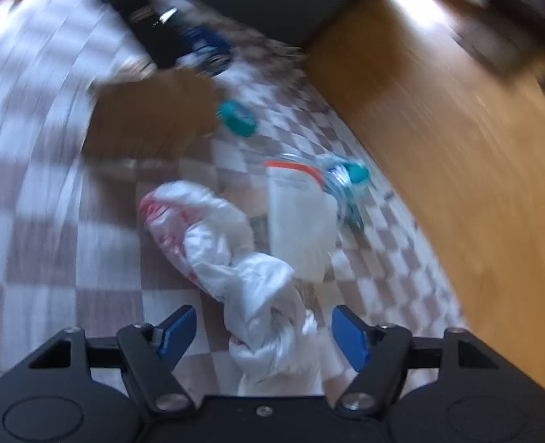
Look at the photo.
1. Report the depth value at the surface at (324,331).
roughly 24.1 centimeters
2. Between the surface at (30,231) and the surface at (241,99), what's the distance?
roughly 34.4 centimeters
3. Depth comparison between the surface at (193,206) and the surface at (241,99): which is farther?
the surface at (241,99)
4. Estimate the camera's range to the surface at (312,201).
roughly 26.6 centimeters
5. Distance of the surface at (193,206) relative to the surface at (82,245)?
roughly 6.6 centimeters
